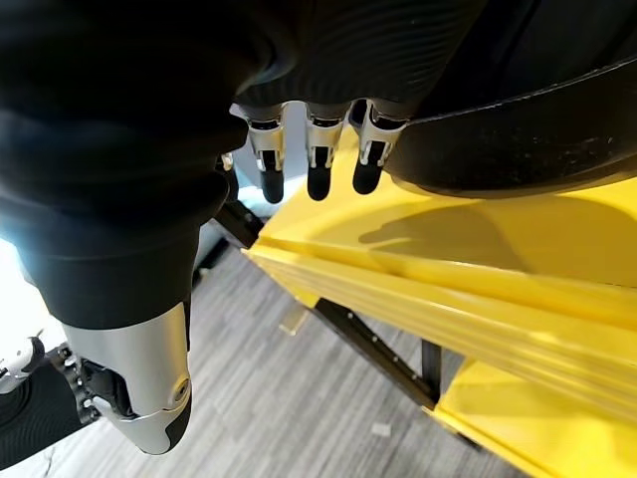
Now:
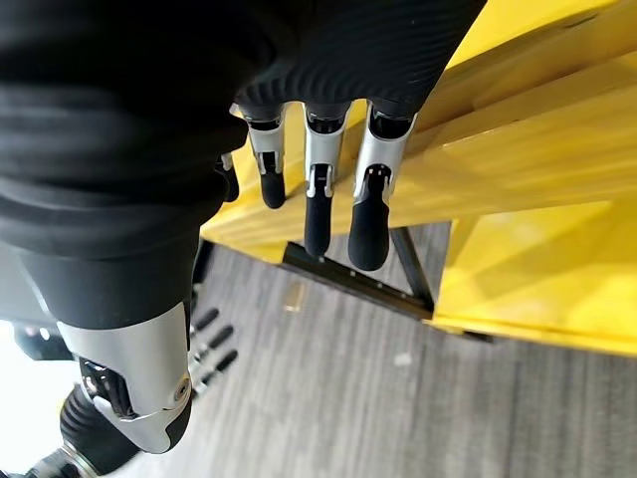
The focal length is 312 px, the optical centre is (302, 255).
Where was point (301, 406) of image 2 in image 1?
[260, 432]
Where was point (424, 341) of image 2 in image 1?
[410, 420]
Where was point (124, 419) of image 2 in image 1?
on the gripper
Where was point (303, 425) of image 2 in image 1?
[255, 452]
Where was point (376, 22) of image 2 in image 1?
on the gripper
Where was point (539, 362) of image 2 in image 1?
out of view
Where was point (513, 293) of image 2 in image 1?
[527, 419]
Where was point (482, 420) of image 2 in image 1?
out of view
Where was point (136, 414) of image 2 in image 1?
on the gripper
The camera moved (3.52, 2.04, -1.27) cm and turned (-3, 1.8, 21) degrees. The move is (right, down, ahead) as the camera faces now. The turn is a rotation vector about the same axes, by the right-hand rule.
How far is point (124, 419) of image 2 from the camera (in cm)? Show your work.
Same point in image 1: it moves with the camera, so can't triangulate
Depth: about 8.8 cm
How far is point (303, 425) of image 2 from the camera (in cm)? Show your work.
Same point in image 1: (255, 452)
Lens distortion: small
With the camera's turn undone = (255, 452) rotated by (3, -1.8, -21) degrees = (316, 436)
Parallax in x = 316 - 303 = 13 px
Pixels from centre = 316 - 302 = 14 px
Depth = (focal length * move right - pixels from centre * move ahead) / parallax = (312 * 3.52 - 14 * (-1.27)) / 13 = (1098.24 - (-17.78)) / 13 = 1116.02 / 13 = 85.8 cm
